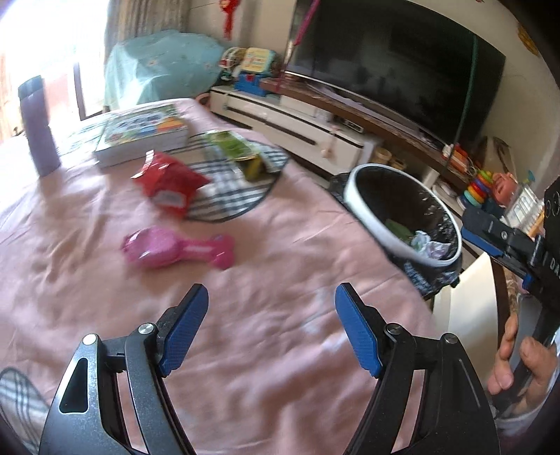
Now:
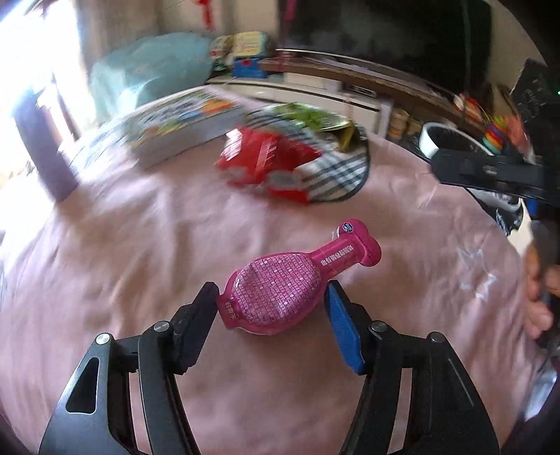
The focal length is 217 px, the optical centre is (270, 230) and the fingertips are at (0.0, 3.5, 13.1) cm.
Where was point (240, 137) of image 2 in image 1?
[151, 160]
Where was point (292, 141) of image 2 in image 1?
[190, 168]
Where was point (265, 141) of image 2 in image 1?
[162, 167]
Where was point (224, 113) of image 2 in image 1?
[170, 133]
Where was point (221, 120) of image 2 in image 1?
[164, 139]
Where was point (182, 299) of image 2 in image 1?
[87, 263]
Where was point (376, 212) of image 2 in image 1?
[243, 238]
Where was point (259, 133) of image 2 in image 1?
[162, 158]
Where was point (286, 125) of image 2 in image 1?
[217, 150]
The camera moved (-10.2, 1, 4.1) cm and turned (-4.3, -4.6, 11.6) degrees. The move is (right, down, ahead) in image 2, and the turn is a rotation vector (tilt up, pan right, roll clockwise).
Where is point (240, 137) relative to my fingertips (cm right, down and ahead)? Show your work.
Same point in image 1: (151, 160)
Lens distortion: too large to triangulate
Depth by eye ≈ 16.6 cm
Right of the camera ≈ -2.5 cm
Down from the camera ≈ -7.7 cm
Offset = (right, down, depth) − fingertips = (-2.5, -7.7, 16.6) − (0.0, 3.5, 13.1) = (-2.5, -11.2, 3.5) cm
Would the fingertips close on that exact spot? no
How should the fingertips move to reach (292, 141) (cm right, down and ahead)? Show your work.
Same point in image 1: (190, 168)
Lens distortion: too large to triangulate
Depth by eye ≈ 16.5 cm
Right of the camera ≈ 1.8 cm
Down from the camera ≈ -7.2 cm
Offset = (right, down, depth) − fingertips = (1.8, -7.2, 16.5) − (0.0, 3.5, 13.1) = (1.8, -10.7, 3.4) cm
Would the fingertips close on that exact spot? no
